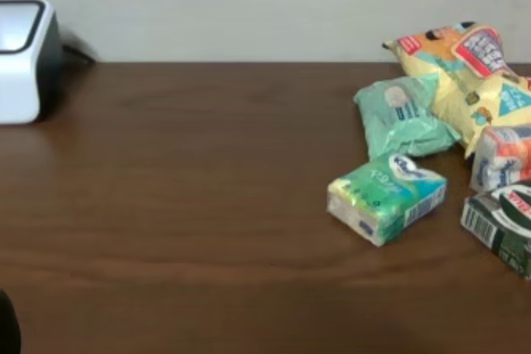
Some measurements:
With 50 centimetres more along my pointing direction, would I still be short of the yellow snack bag at <482, 80>?
no
Would you need to slide right to line up with the dark box at <530, 230>?
yes
Does the end effector have to travel left to line up with the orange pack at <525, 155>?
no
How far must the jaws travel forward to reach the level of the orange pack at <525, 155>? A rough figure will do. Say it as you would aloud.
twenty-six centimetres
Does the yellow snack bag at <482, 80> sit on the left-hand side of the gripper in this picture?
no
